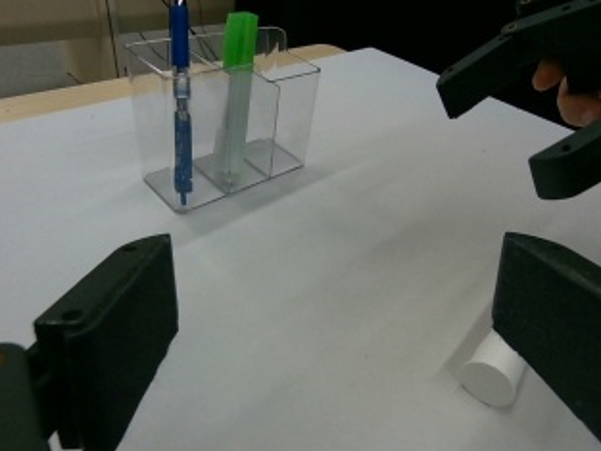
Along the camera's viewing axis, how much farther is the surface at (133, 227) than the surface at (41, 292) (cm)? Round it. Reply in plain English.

It's 5 cm farther away.

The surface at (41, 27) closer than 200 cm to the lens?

yes

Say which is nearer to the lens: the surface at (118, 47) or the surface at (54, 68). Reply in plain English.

The surface at (118, 47) is closer to the camera.

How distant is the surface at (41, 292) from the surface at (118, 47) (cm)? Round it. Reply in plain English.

That's roughly 165 cm.

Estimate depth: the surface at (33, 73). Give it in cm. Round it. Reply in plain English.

I'd say 197 cm.

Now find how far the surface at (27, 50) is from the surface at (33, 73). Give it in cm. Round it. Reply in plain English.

Roughly 29 cm.

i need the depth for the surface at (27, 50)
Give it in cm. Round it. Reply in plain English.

Estimated at 215 cm.

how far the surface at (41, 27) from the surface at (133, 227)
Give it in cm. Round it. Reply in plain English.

approx 153 cm

